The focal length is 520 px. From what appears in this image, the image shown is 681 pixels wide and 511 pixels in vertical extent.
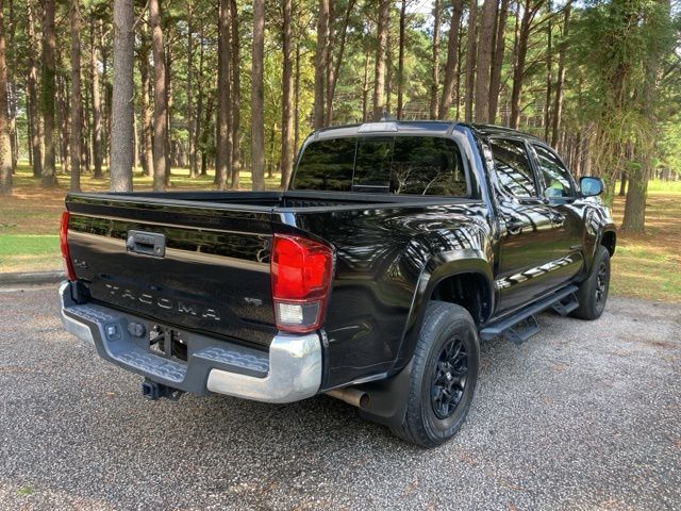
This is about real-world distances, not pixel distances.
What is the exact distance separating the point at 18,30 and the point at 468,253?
3394cm

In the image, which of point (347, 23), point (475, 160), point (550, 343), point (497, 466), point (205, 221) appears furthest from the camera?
point (347, 23)

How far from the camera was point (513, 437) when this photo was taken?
3309 millimetres

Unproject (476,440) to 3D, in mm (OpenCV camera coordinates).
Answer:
(860, 1170, 3273)

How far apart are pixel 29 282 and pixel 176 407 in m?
4.90

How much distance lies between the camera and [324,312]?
92.0 inches

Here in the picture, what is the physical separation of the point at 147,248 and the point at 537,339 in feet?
13.9

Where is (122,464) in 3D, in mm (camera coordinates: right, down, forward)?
(-1216, 1168, 2885)

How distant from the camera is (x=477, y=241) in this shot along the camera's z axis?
3383 millimetres

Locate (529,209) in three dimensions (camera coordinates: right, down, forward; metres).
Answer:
(1.54, -0.38, 4.20)

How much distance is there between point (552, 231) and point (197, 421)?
11.0ft

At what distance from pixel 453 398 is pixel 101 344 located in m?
2.16

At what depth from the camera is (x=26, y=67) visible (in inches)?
1284

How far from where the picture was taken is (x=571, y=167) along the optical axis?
39969 mm

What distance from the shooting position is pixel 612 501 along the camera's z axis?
266cm

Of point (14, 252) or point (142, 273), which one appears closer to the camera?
point (142, 273)

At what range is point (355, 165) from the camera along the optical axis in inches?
166

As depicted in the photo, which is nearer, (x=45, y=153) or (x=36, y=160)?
(x=45, y=153)

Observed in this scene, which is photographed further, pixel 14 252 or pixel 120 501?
pixel 14 252

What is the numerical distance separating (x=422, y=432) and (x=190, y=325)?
1.44m

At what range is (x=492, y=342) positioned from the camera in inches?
209

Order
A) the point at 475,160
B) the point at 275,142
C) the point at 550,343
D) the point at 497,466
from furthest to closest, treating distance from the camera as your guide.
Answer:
the point at 275,142, the point at 550,343, the point at 475,160, the point at 497,466

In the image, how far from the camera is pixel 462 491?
271cm
